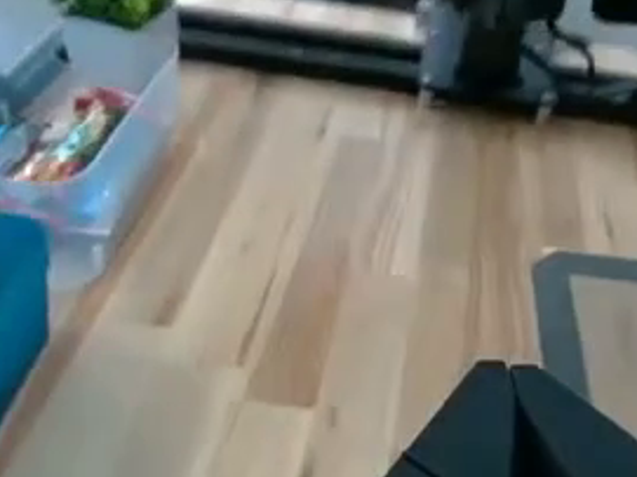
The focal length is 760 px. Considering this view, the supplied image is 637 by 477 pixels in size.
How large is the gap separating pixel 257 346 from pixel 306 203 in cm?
14.7

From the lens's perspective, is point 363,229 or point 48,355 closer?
point 48,355

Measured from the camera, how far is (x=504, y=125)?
0.673 m

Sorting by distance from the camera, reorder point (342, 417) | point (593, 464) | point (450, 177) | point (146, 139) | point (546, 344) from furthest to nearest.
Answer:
point (450, 177) > point (146, 139) > point (546, 344) > point (342, 417) > point (593, 464)

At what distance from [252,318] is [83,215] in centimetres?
11.6

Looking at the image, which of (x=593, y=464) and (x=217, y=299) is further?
(x=217, y=299)

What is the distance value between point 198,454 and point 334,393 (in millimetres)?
81

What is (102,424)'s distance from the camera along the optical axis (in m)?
0.413

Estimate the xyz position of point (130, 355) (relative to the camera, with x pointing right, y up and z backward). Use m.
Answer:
(-0.104, -0.067, -0.451)

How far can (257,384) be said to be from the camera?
43.6 centimetres

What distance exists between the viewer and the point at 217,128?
0.652 m

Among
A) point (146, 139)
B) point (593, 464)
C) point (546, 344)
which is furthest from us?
point (146, 139)

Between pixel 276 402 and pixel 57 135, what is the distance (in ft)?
0.865

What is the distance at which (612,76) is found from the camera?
0.696 m

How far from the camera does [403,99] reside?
0.702 m

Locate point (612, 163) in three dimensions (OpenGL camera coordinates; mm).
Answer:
(255, 66, -634)

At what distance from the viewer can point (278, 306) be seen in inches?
19.12

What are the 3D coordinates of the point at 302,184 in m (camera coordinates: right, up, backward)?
(-0.010, 0.041, -0.592)

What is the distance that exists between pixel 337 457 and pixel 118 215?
8.92 inches

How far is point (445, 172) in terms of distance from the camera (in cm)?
61.1

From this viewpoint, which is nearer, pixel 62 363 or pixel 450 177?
pixel 62 363

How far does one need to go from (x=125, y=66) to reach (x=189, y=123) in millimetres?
72

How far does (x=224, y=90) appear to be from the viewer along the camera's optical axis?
0.703 metres
